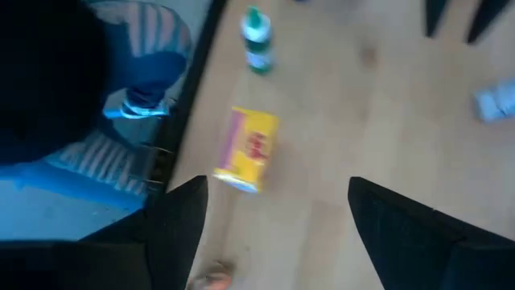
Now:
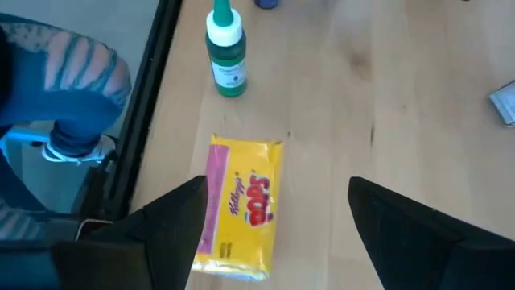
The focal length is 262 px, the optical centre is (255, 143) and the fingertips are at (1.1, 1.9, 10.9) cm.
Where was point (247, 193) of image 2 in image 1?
[251, 141]
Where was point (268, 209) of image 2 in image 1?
[262, 152]
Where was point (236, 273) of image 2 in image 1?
[240, 183]
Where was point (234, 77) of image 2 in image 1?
[262, 62]
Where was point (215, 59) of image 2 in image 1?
[248, 48]
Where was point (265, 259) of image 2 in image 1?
[257, 179]
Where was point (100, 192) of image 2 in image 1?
[165, 131]
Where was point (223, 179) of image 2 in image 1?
[239, 131]
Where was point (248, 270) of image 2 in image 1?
[246, 182]
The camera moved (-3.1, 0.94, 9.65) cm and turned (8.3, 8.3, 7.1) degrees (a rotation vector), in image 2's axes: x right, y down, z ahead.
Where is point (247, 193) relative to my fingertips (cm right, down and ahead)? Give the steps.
Same point in image 1: (251, 141)
Lens distortion: small
With the camera's turn undone = (251, 141) rotated by (-8.3, -8.3, -7.1) degrees = (215, 182)
Disparity in x = 215 - 247 = -32 px
Pixels from centre = 215 - 255 = -40 px
Depth = (focal length * move right - pixels from centre * move ahead) / disparity = (262 * (-3.1) - (-40) * 9.65) / (-32) = (-812.2 - (-386)) / (-32) = -426.2 / (-32) = 13.3 cm
Right of the camera = (x - centre x) * depth / focal length = (247 - 255) * 13.3 / 262 = -0.4 cm
Down from the camera = (y - centre y) * depth / focal length = (193 - 143) * 13.3 / 262 = 2.5 cm
From the fingertips = (right, down, depth) - fingertips = (-0.4, 2.5, 13.3) - (1.1, 1.9, 10.9) = (-1.5, 0.6, 2.4) cm
Would the fingertips close on that exact spot? no
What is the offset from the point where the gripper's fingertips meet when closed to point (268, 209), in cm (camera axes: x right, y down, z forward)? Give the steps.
Same point in image 1: (262, 152)
Lens distortion: small
With the camera's turn undone = (262, 152) rotated by (-8.3, -8.3, -7.1) degrees = (227, 192)
Disparity in x = 227 - 268 = -41 px
Pixels from centre = 227 - 255 = -28 px
Depth = (focal length * move right - pixels from centre * move ahead) / disparity = (262 * (-3.1) - (-28) * 9.65) / (-41) = (-812.2 - (-270.2)) / (-41) = -542 / (-41) = 13.2 cm
Right of the camera = (x - centre x) * depth / focal length = (268 - 255) * 13.2 / 262 = 0.7 cm
Down from the camera = (y - centre y) * depth / focal length = (209 - 143) * 13.2 / 262 = 3.3 cm
From the fingertips = (right, down, depth) - fingertips = (0.7, 3.3, 13.2) - (1.1, 1.9, 10.9) = (-0.4, 1.4, 2.3) cm
Would the fingertips close on that exact spot? no
